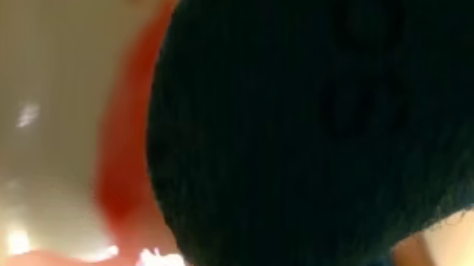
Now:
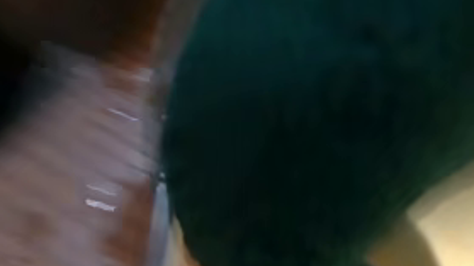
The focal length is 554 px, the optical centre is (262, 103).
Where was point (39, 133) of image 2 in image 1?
out of view
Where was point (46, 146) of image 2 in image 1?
out of view
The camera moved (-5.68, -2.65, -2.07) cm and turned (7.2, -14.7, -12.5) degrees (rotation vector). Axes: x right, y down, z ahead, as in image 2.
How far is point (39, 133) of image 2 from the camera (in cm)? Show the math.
Match in image 1: out of view, so can't triangulate
Depth: about 13.2 cm
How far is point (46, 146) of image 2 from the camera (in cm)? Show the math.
Match in image 1: out of view, so can't triangulate
Depth: about 13.2 cm
